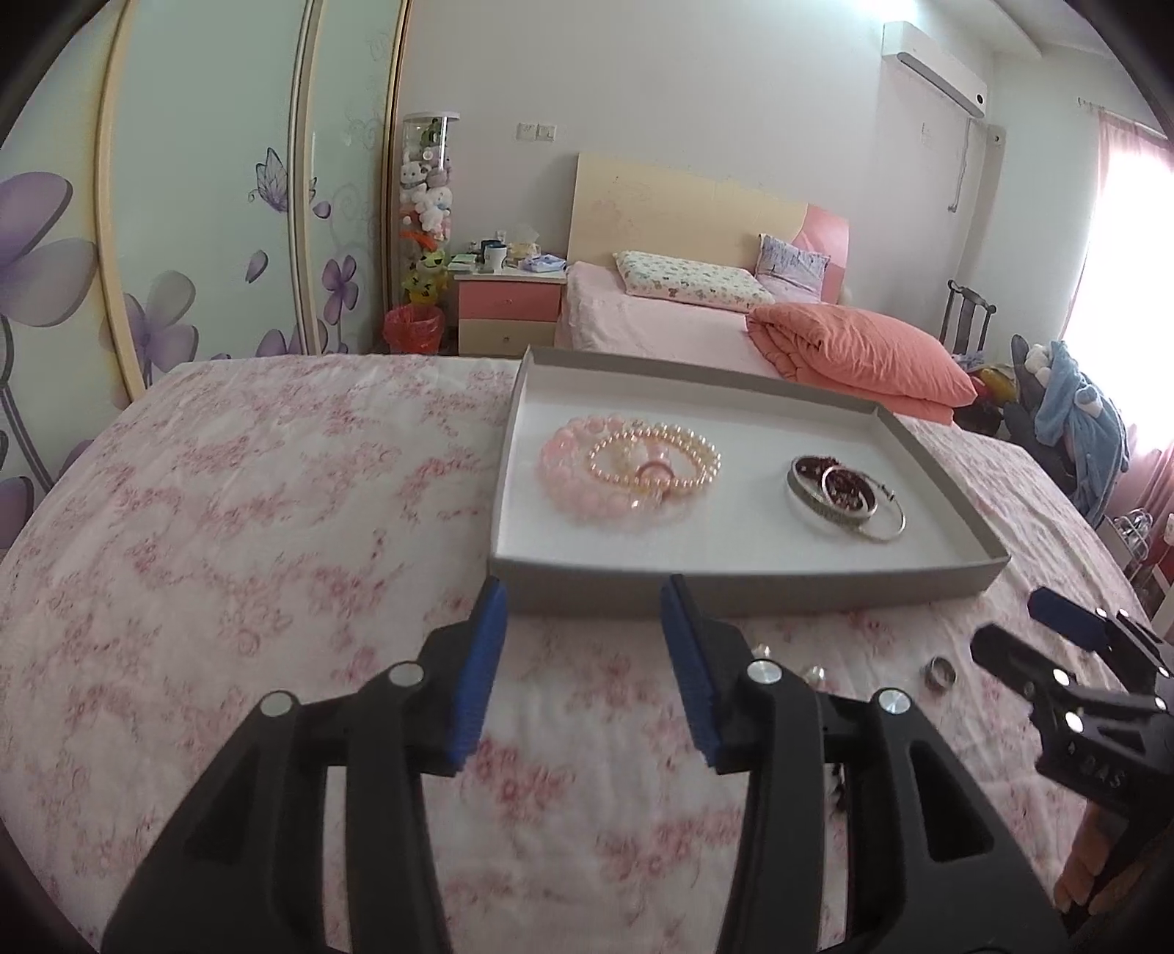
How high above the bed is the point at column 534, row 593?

1.7 cm

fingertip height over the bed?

5.3 cm

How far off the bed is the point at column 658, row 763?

0.0 cm

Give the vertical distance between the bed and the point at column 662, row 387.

1.6 cm

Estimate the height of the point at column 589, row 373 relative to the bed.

2.0 cm

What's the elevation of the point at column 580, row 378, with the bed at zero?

1.7 cm

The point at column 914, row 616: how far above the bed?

0.0 cm

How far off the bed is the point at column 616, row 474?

1.7 cm

